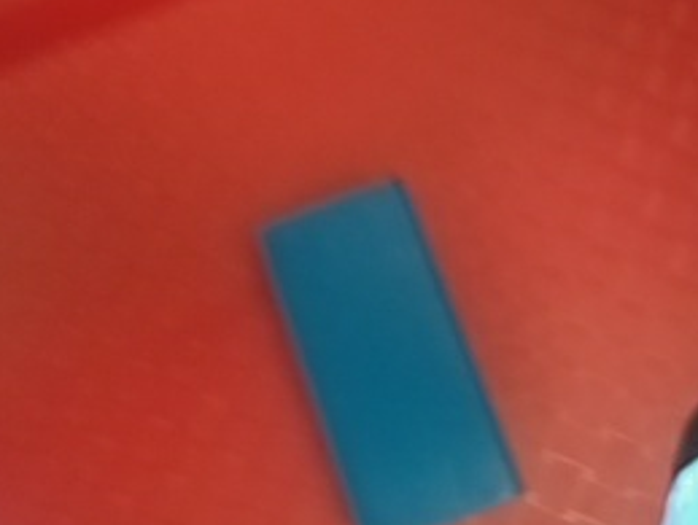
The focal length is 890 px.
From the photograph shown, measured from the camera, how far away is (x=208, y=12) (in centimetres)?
18.4

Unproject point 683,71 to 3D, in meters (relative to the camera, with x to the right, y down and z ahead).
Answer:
(0.067, -0.038, 0.176)

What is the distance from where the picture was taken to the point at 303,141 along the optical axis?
17.9cm

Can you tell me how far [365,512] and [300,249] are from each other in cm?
4.7

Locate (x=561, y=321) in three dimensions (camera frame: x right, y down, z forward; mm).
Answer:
(41, 12, 172)

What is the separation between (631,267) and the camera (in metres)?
0.17

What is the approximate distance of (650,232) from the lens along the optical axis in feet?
0.57

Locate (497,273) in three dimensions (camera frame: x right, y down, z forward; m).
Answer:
(0.029, 0.002, 0.174)

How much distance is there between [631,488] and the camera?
0.551 ft

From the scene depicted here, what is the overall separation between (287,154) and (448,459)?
0.219 feet

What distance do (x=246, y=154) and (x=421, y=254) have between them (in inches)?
1.72

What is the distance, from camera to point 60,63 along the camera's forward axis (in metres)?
0.18

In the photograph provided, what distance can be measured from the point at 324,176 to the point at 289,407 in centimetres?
4.6

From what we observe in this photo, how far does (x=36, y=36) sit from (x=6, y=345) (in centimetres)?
6.5

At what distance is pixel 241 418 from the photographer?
0.17 metres

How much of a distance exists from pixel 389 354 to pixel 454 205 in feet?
0.11

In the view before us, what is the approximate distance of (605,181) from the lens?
0.17 meters

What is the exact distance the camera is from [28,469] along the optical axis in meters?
0.17
